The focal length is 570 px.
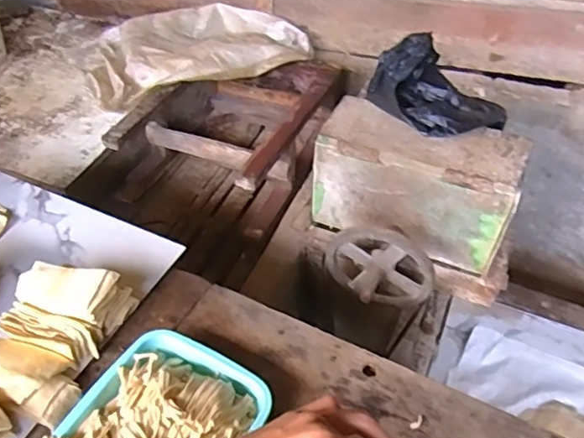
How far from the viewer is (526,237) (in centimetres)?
197.7

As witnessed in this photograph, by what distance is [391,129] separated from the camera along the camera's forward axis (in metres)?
1.05

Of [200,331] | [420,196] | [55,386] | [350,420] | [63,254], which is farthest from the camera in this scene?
[420,196]

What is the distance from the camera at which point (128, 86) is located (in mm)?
1591

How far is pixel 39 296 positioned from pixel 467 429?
1.985ft

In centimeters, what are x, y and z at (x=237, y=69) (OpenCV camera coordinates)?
(-15.6, -42.6, 161.5)

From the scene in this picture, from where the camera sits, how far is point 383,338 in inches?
49.96

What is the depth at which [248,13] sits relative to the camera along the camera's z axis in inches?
71.95

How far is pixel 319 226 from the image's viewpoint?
1.22 metres

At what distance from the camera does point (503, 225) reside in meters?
1.03

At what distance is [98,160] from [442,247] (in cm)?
90.7

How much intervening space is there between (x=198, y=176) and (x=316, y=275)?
60.4cm

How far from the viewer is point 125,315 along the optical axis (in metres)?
0.82

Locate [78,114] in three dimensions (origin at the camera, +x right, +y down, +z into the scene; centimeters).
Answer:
(-62.2, -30.5, 159.5)

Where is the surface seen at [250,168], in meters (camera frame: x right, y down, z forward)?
(-0.098, -0.117, 1.313)

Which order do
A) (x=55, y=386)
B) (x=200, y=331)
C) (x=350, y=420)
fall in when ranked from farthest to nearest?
(x=200, y=331), (x=55, y=386), (x=350, y=420)

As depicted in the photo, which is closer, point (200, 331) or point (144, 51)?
point (200, 331)

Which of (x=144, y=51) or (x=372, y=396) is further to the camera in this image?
(x=144, y=51)

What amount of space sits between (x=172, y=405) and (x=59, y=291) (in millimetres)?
248

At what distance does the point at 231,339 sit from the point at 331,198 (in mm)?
418

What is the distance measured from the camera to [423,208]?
1.07 meters

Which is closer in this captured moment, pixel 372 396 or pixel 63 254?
pixel 372 396

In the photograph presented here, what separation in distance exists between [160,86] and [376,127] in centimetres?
73.4
